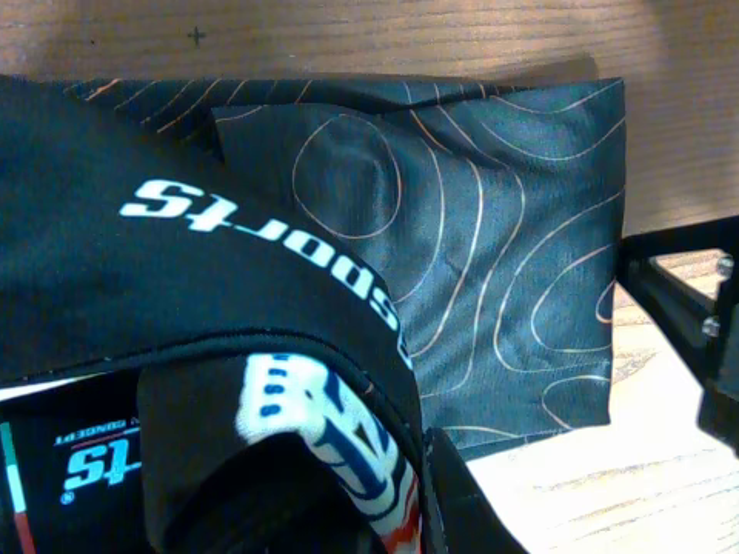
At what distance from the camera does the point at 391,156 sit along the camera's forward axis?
0.615 feet

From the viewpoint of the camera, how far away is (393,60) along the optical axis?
0.646 ft

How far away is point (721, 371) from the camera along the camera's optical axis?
0.13m

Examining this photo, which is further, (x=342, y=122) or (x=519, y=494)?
(x=519, y=494)

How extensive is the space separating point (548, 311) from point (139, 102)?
17.8 centimetres

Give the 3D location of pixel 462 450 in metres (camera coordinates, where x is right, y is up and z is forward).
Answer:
(0.043, -0.079, 0.226)

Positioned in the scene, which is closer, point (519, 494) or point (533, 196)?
point (533, 196)

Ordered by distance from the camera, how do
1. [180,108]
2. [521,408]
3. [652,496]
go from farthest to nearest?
[652,496] → [521,408] → [180,108]

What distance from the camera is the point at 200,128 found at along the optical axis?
181 mm

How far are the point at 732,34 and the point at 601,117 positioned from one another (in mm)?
100

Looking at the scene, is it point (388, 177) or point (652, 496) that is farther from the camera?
point (652, 496)

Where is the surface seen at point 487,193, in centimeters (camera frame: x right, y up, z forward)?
(4.7, 3.3, 19.7)

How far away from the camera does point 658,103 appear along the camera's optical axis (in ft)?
0.74

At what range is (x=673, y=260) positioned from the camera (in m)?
0.24

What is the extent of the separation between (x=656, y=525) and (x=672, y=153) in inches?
7.91

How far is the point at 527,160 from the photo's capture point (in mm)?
201

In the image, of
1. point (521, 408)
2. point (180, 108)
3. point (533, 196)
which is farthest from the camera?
point (521, 408)

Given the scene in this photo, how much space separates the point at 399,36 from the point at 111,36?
0.10 m

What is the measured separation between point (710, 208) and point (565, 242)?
98mm

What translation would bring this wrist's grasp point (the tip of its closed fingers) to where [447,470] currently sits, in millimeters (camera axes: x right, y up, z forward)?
(6, 5, -22)

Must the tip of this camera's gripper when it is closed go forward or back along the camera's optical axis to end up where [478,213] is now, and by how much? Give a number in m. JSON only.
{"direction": "forward", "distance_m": 0.102}

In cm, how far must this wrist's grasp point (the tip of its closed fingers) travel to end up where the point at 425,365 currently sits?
11.6

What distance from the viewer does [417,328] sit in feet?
0.67

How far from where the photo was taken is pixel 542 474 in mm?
242

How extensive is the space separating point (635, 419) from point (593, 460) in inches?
1.22

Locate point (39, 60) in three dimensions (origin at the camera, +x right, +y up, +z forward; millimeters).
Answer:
(-109, 72, 172)

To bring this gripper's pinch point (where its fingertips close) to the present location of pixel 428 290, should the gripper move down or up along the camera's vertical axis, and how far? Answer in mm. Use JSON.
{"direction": "up", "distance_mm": 29}
